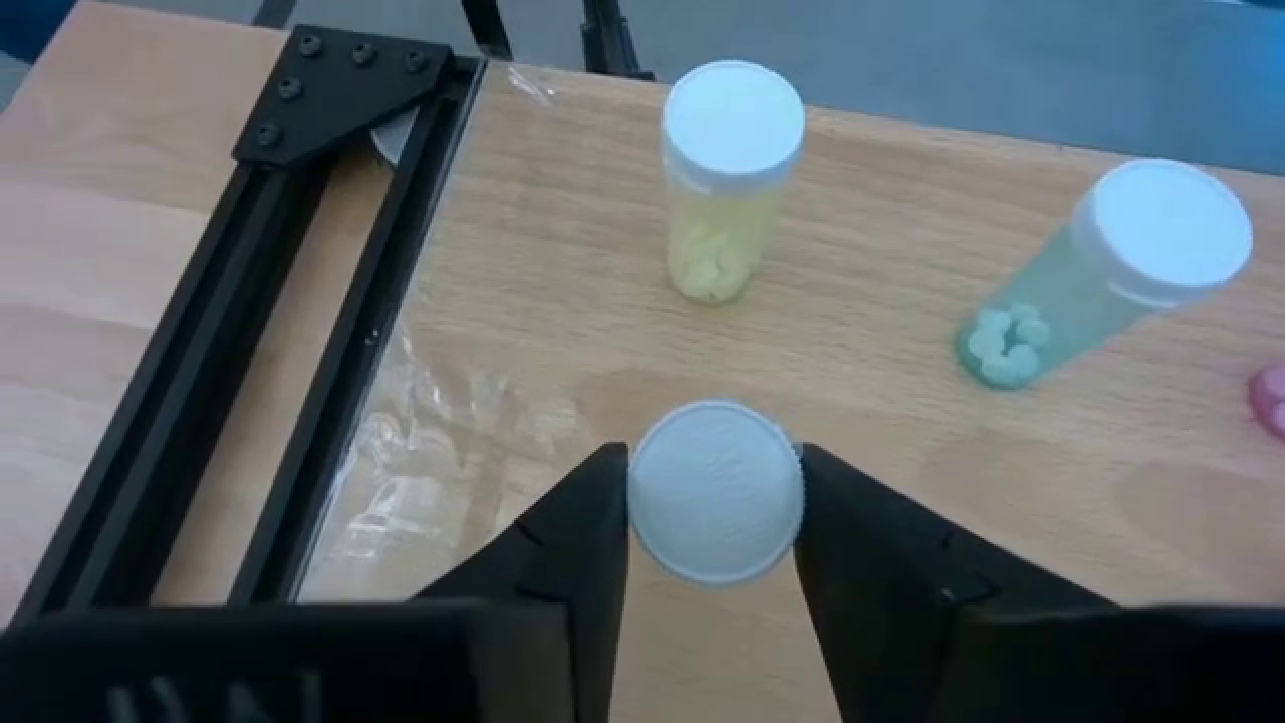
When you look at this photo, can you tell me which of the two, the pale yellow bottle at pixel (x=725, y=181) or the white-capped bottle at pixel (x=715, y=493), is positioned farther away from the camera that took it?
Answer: pale yellow bottle
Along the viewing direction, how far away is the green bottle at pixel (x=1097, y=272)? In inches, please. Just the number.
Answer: 4.6
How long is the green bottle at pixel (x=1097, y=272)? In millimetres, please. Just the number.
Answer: 64
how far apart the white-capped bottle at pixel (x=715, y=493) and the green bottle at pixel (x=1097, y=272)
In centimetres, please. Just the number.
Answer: 8.4
